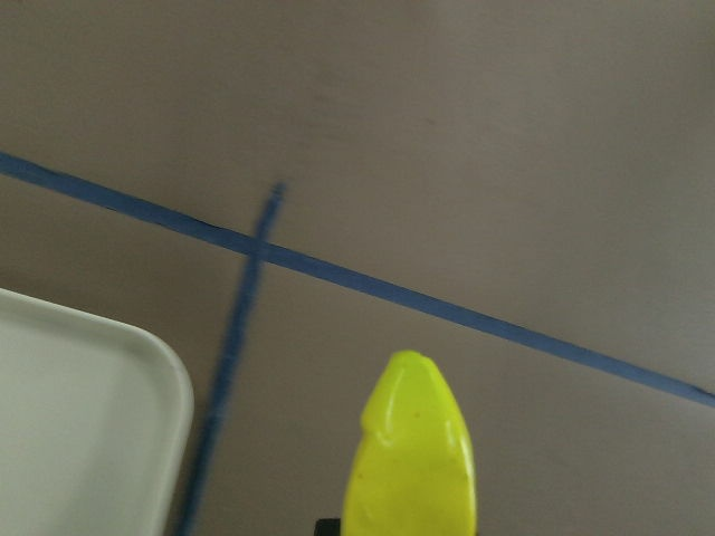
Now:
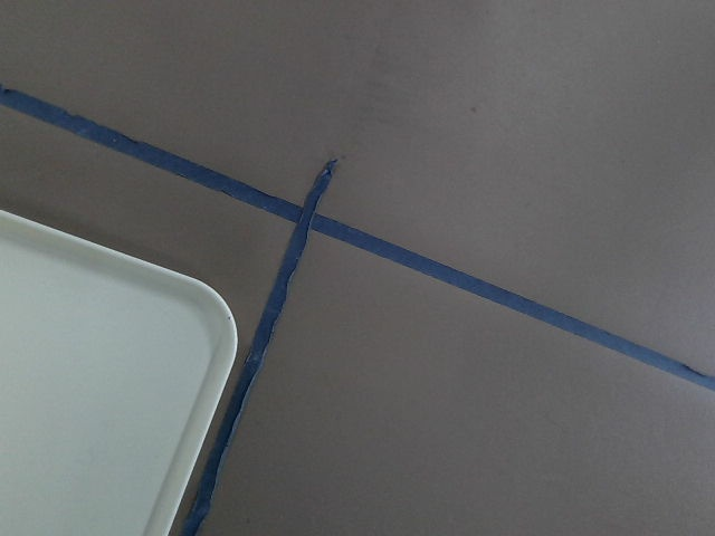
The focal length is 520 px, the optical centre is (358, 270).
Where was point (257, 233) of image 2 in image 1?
[200, 269]
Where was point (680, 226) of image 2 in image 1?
[673, 234]
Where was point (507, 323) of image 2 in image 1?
[495, 353]
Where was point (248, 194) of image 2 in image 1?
[188, 226]
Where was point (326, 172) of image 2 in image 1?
[274, 196]
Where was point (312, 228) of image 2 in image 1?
[264, 259]
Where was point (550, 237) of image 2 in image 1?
[533, 254]
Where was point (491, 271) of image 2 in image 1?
[471, 296]
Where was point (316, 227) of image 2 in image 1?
[269, 258]
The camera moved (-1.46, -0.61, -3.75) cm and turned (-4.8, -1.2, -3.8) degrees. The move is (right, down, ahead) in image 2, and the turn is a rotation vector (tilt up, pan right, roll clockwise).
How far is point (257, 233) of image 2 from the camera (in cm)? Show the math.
Match in image 1: (200, 269)
Lens distortion: small
Without the rotation = (200, 269) rotated by (4.8, 1.2, 3.8) degrees = (213, 215)
Disparity in x = 213 - 257 = -44 px
Pixels from centre = 213 - 358 = -145 px
Depth = (focal length * move right - pixels from centre * move ahead) / disparity = (520 * (-1.46) - (-145) * (-3.75)) / (-44) = (-759.2 - 543.75) / (-44) = -1302.95 / (-44) = 29.6 cm
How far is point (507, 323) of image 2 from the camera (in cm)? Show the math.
Match in image 1: (495, 353)
Lens distortion: small
Without the rotation = (495, 353) rotated by (4.8, 1.2, 3.8) degrees = (501, 318)
Disparity in x = 501 - 507 = -6 px, too small to triangulate
Depth: about 33.2 cm
